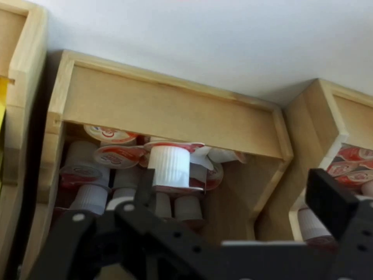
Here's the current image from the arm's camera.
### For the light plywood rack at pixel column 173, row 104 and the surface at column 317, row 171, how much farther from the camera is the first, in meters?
0.040 m.

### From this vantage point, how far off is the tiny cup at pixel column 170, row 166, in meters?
0.190 m.

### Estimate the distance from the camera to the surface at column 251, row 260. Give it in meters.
0.078 m.

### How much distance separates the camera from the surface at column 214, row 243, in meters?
0.275 m.

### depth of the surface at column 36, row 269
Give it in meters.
0.082 m.

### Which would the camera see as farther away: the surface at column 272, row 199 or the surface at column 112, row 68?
The surface at column 272, row 199.

